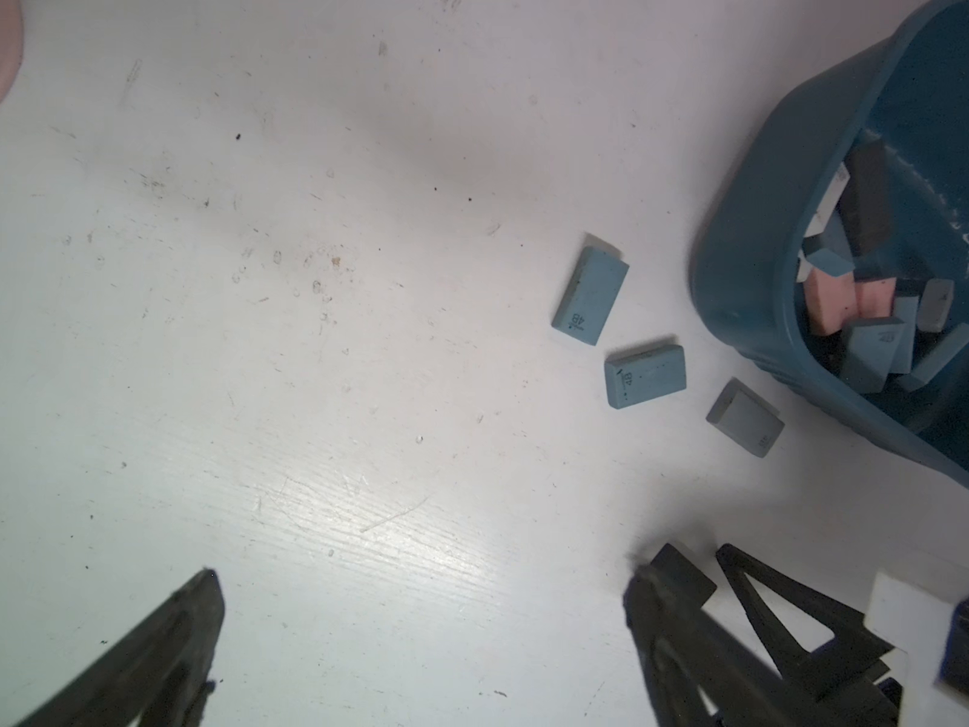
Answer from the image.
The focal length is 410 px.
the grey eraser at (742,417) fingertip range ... 24.5cm
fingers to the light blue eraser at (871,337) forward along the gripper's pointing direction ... 15.4cm
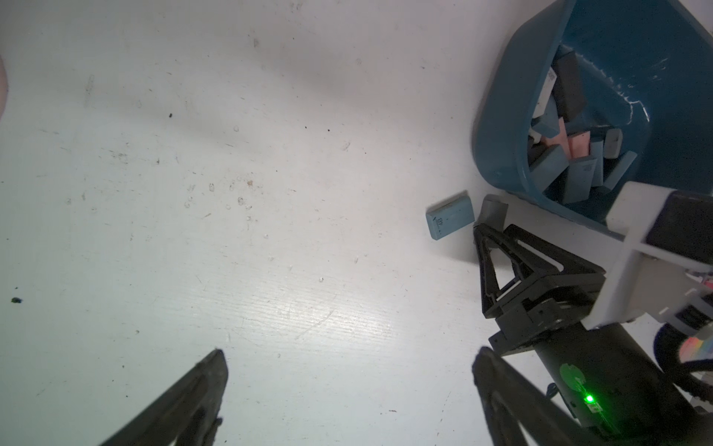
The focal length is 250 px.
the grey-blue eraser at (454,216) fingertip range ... 17.9cm
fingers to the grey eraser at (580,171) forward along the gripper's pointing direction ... 18.0cm
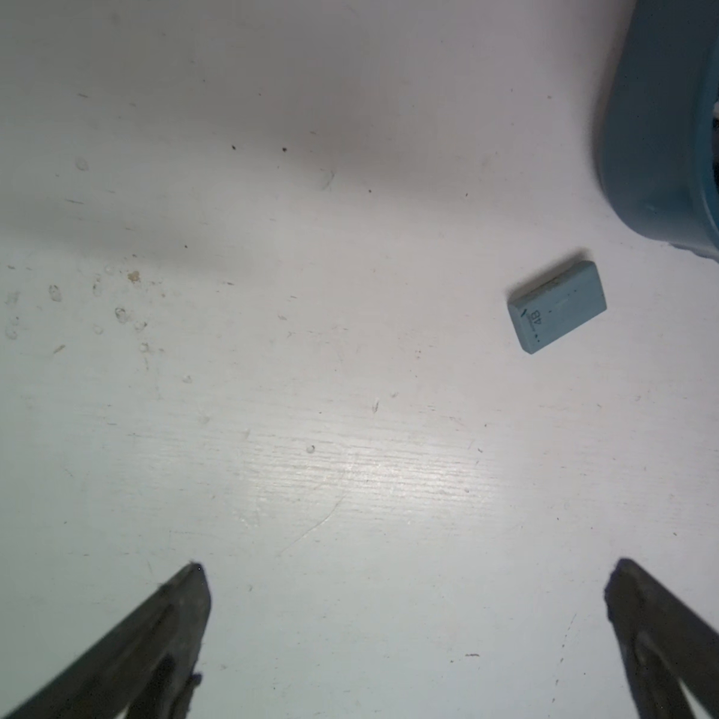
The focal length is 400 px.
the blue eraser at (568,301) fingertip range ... 14.2cm
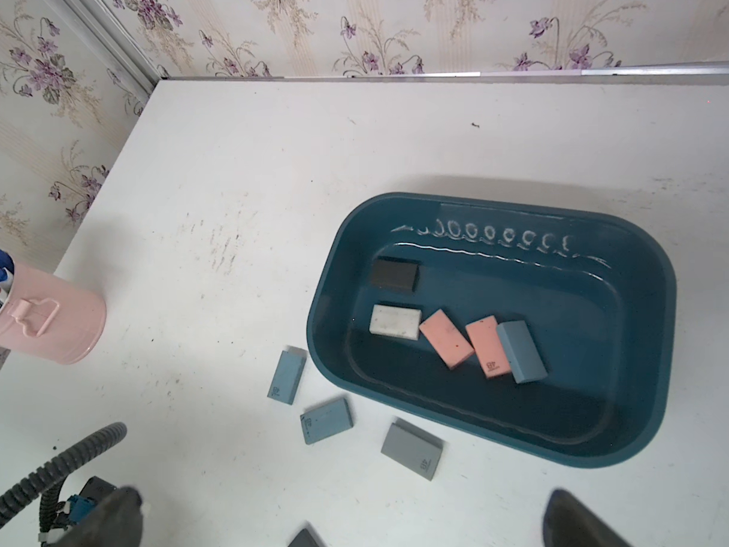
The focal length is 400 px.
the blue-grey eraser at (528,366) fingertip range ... 26.2cm
